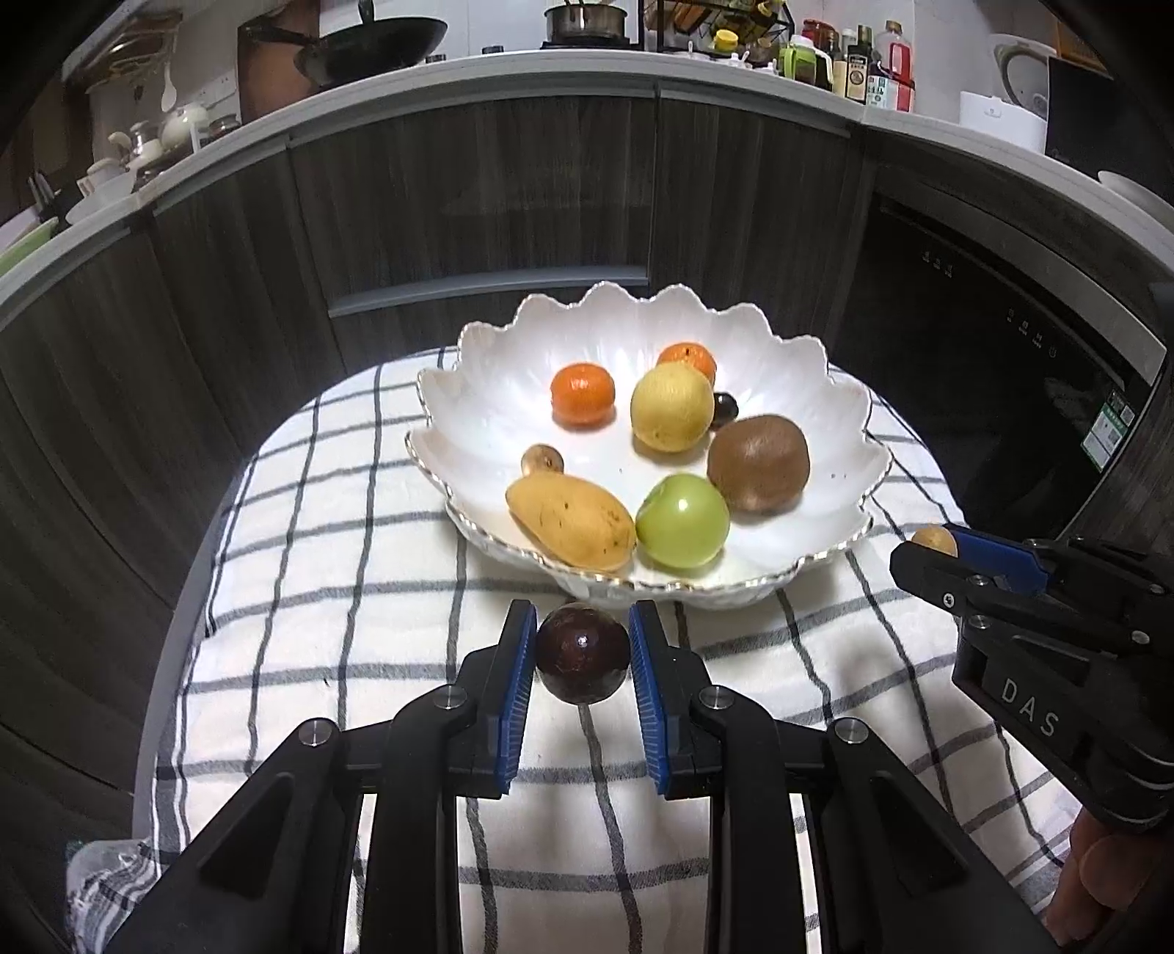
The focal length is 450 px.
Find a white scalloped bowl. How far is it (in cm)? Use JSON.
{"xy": [486, 409], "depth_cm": 30.1}
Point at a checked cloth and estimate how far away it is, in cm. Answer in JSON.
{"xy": [348, 597], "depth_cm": 23.3}
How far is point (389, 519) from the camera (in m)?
0.273
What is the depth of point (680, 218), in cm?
63.8
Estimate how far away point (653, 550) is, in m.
0.221
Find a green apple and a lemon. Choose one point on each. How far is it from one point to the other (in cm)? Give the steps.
Green apple: at (682, 521), depth ≈ 21.3 cm
Lemon: at (674, 395), depth ≈ 26.2 cm
Difference in the image plane ≈ 7.3 cm
Depth difference = 26.2 - 21.3 = 4.9 cm
Total distance = √(difference in the image plane² + depth difference²) = √(7.3² + 4.9²) = 8.8 cm
